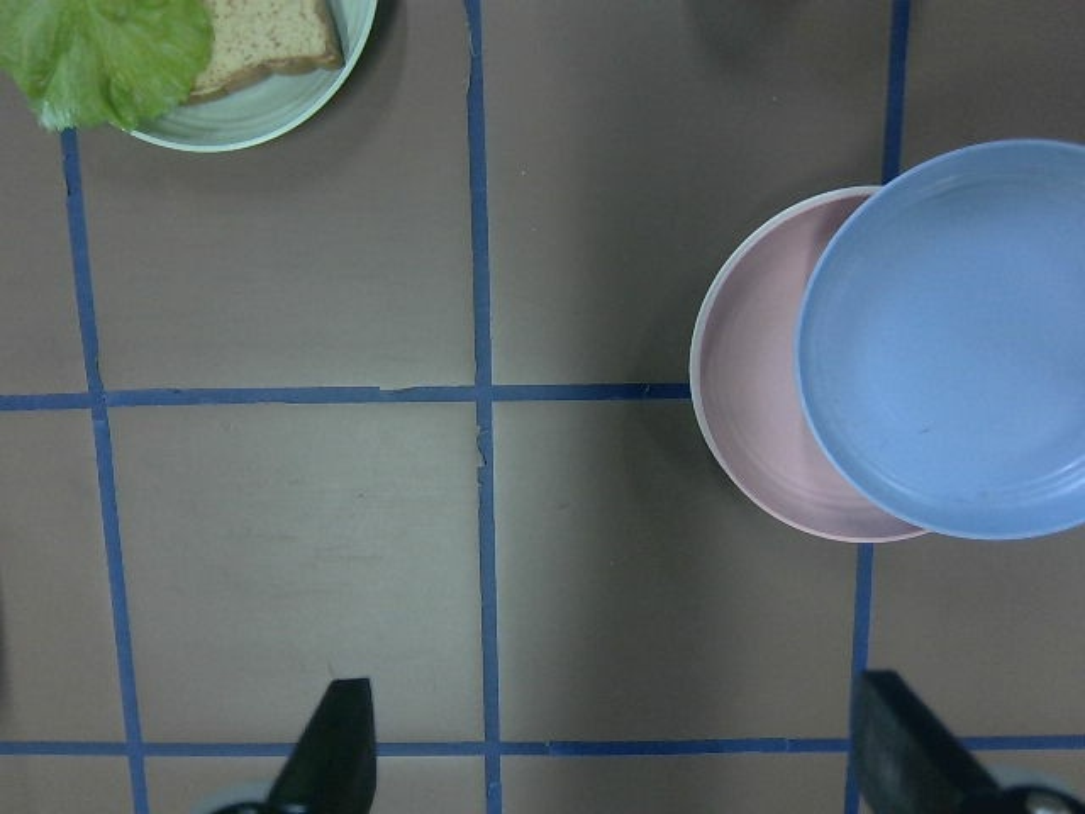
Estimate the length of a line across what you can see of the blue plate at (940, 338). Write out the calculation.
Real size ≈ 20.6 cm
Edges: (940, 156), (940, 529)
Apparent size = 529 - 156 = 373 px
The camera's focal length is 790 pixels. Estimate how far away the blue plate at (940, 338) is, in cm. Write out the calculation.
Depth = focal length · real size / apparent size = 790 · 20.6 / 373 = 43.6 cm
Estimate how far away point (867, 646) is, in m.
0.512
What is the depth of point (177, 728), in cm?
52.9
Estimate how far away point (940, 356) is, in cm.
47.1
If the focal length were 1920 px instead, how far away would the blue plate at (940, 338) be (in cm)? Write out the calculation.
Depth = focal length · real size / apparent size = 1920 · 20.6 / 373 = 106.0 cm
